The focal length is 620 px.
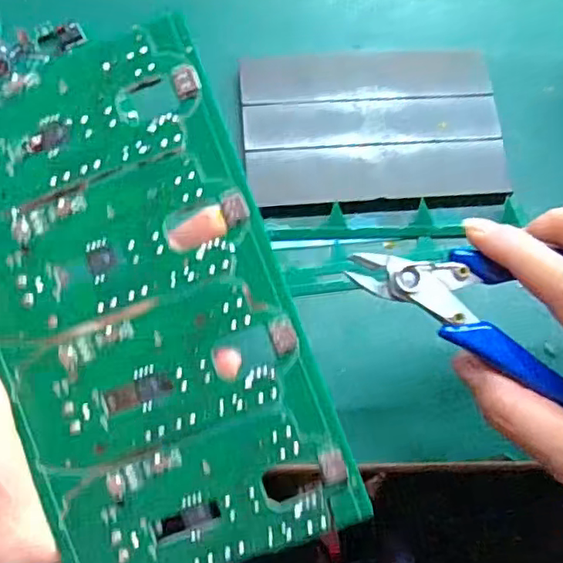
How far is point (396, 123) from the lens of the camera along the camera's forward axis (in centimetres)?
34.8

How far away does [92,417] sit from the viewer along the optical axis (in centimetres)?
22.5

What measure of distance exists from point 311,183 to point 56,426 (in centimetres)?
18.0

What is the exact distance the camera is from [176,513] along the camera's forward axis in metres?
0.223

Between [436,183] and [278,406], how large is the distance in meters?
0.177

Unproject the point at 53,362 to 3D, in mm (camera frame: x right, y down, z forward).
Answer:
(-81, 29, 227)

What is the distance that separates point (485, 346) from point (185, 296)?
11.3 centimetres

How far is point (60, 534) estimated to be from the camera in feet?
0.740

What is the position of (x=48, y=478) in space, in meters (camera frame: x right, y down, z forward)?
(-0.082, 0.070, 0.226)

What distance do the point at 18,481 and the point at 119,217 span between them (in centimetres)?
9.8

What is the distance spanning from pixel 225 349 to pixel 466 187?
185mm

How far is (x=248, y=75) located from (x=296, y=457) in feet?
0.764

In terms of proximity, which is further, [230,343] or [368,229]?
[368,229]

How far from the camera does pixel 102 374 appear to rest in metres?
0.225

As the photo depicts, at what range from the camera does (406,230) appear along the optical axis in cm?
33.8

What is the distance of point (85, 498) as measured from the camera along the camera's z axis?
0.225 metres

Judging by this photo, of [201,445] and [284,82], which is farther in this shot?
[284,82]

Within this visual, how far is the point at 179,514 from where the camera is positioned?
0.730 feet

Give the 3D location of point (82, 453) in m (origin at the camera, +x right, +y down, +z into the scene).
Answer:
(-0.070, 0.061, 0.225)

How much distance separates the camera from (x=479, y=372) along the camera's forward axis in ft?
0.762

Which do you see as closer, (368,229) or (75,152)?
(75,152)
